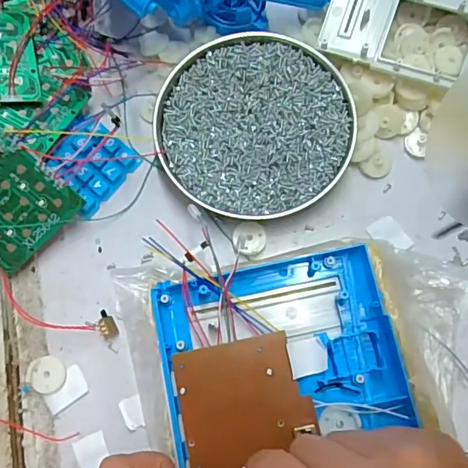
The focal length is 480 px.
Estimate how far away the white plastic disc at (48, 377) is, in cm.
31.2
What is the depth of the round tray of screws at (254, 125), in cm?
33.7
